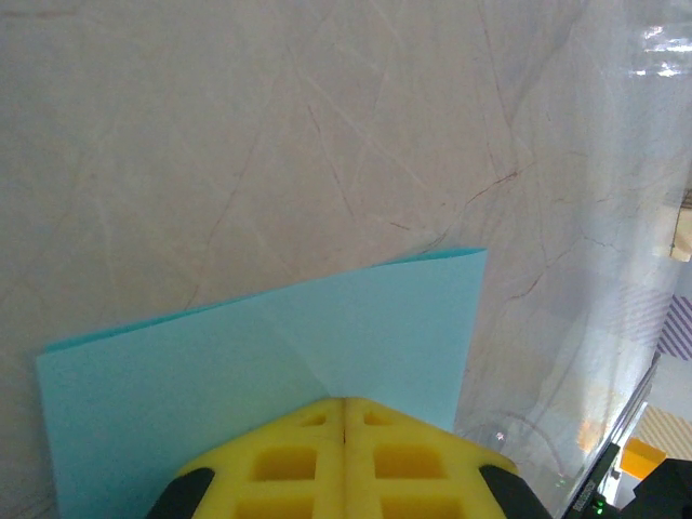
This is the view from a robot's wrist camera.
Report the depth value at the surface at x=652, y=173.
approximately 25.1 cm
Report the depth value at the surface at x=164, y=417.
approximately 6.4 cm
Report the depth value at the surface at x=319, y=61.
approximately 6.6 cm
